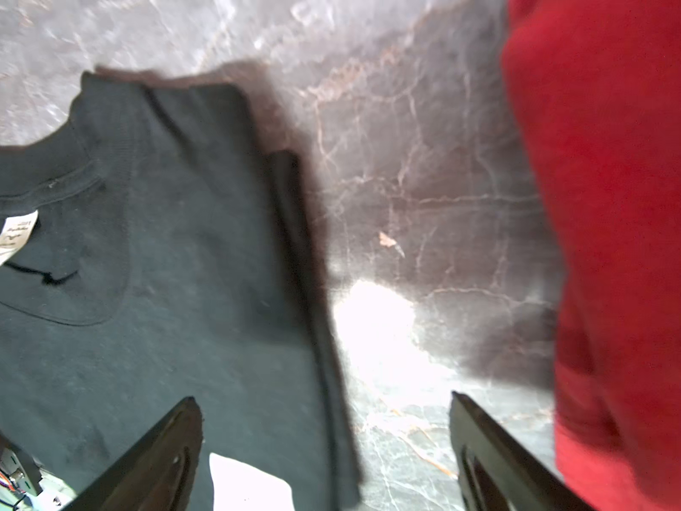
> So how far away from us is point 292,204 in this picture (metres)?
0.107 metres from the camera.
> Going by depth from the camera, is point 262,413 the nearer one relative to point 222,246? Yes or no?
No.
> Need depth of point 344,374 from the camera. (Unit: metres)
0.129 metres, roughly.
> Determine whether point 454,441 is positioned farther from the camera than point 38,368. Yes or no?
No.
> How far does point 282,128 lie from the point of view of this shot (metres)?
Roughly 0.102 metres.
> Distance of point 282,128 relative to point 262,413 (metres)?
Estimated: 0.125 metres.
